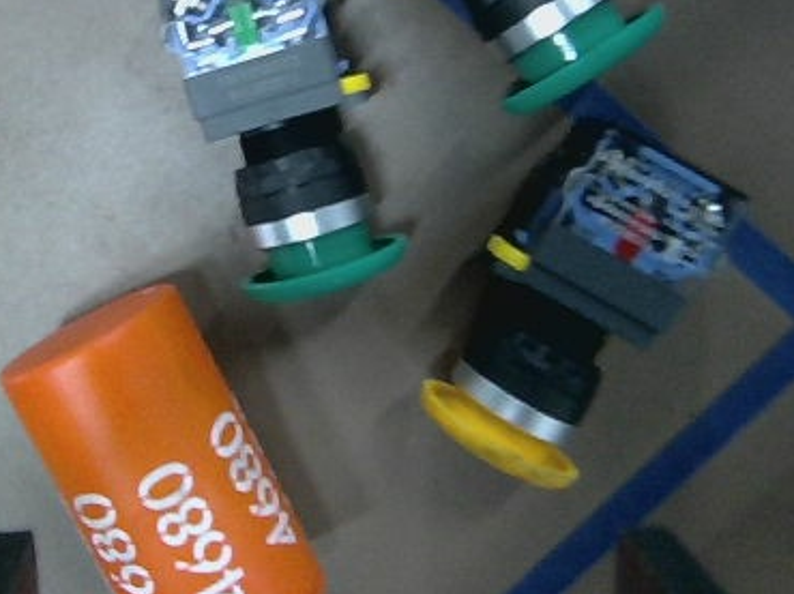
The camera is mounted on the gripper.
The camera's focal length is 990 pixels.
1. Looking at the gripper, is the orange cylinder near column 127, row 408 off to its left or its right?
left
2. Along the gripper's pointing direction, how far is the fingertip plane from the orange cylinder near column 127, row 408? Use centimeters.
5.2 centimeters
